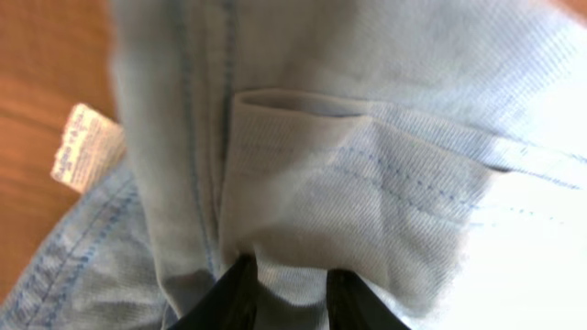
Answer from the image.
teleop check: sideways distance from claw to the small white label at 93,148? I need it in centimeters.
5.8 cm to the left
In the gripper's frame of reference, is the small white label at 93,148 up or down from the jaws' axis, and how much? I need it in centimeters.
3.9 cm up
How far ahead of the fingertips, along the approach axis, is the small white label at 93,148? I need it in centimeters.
~1.0 cm
